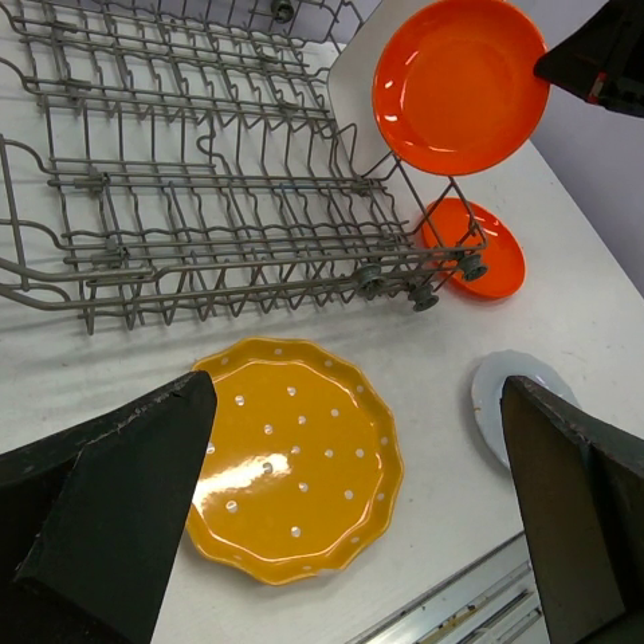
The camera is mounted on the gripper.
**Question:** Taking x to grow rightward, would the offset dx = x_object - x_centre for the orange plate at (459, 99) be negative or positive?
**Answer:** positive

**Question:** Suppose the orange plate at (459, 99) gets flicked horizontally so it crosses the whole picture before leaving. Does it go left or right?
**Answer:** left

